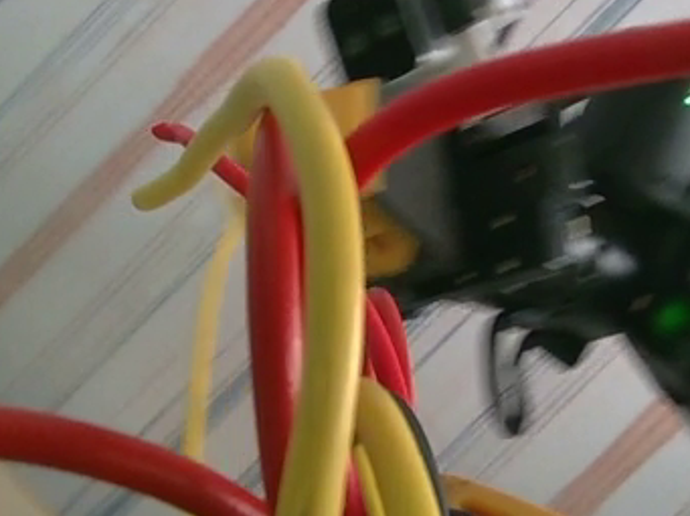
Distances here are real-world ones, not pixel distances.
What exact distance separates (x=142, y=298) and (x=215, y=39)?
253 millimetres

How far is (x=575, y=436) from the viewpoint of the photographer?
0.734 metres

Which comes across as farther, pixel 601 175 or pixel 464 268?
pixel 601 175

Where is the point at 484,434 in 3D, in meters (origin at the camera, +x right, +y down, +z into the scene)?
(0.131, 0.163, 0.739)

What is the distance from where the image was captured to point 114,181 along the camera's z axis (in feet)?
2.457

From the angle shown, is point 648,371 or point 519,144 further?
point 648,371

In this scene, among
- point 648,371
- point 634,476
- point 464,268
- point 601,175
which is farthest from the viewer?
point 634,476

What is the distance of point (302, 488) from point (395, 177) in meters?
0.168

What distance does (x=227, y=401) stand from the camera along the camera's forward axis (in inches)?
29.57

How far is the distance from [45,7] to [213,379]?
1.268 ft

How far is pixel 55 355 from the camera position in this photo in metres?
0.761

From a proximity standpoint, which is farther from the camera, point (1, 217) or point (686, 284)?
point (1, 217)

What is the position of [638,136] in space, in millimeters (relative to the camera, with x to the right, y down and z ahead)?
(115, -47, 302)

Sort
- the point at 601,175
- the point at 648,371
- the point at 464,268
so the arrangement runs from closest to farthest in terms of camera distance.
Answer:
the point at 464,268
the point at 601,175
the point at 648,371

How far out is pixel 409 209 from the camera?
0.745ft

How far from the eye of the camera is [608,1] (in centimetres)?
71.1

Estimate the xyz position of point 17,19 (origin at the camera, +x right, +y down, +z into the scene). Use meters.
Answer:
(-0.311, -0.227, 0.745)

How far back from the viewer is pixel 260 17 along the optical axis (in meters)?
0.732

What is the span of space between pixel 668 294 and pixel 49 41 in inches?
24.84

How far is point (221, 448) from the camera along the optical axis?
0.754 m

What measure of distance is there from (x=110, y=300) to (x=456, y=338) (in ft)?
1.076

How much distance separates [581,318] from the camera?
0.319 metres

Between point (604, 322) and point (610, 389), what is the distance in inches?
17.20
